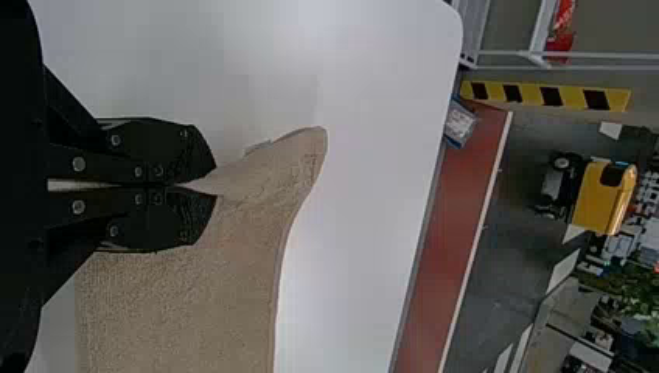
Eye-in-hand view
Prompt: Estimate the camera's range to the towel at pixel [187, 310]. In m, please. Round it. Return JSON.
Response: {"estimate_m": 0.24}

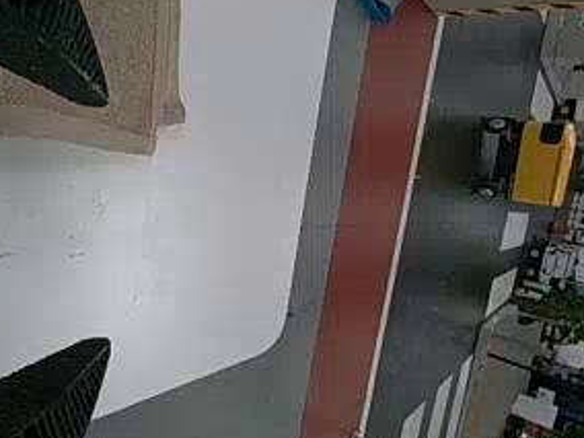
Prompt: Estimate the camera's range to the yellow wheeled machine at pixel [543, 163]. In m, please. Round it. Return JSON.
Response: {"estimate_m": 3.83}

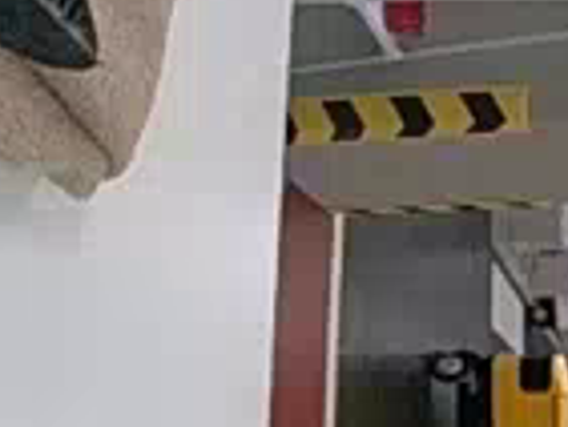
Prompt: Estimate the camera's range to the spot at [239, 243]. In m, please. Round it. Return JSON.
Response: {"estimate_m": 0.57}

